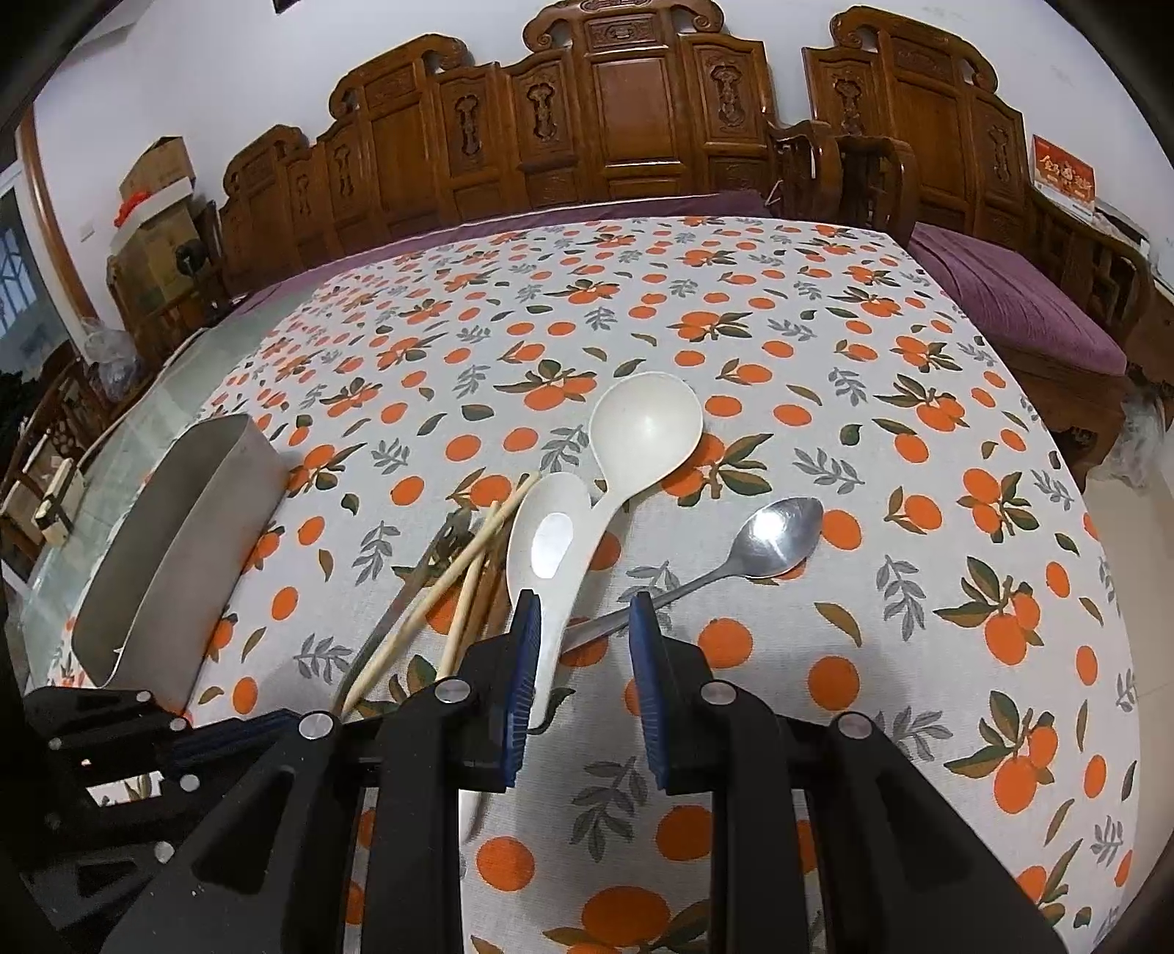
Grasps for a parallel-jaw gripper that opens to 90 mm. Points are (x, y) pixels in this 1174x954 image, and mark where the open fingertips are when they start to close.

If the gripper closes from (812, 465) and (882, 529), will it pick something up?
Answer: No

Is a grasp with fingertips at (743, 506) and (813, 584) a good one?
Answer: Yes

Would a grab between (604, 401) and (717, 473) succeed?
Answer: Yes

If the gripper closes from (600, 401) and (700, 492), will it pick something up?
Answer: Yes

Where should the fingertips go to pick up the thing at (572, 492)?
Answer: [[576, 424], [692, 496]]

